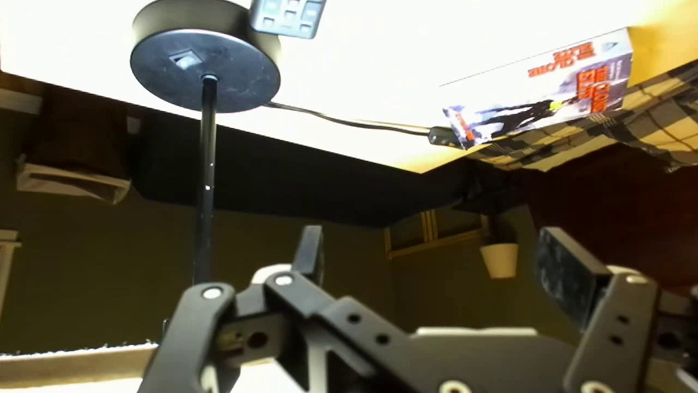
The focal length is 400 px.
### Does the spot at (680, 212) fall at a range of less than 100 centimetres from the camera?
no

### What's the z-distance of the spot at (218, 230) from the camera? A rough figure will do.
271 centimetres

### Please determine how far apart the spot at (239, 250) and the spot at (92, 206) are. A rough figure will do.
91 centimetres

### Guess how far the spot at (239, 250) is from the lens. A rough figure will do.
275 centimetres

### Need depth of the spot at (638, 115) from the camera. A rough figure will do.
133 centimetres

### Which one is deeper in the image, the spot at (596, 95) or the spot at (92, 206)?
the spot at (92, 206)

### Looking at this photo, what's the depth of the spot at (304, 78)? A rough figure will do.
40 centimetres

